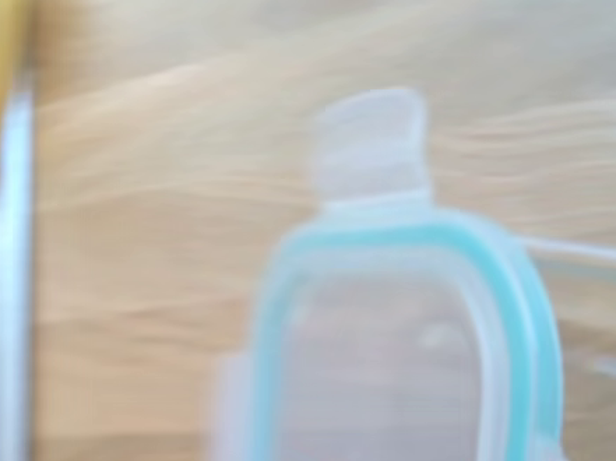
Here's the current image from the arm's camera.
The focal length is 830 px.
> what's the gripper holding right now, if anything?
nothing that i can see
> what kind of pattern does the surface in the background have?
wavy wood grain
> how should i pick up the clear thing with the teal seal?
grip it gently by its rim and avoid bending the thin plastic flaps.
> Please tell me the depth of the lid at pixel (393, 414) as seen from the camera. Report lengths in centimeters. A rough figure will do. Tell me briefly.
The camera is 29 centimeters from the lid at pixel (393, 414).
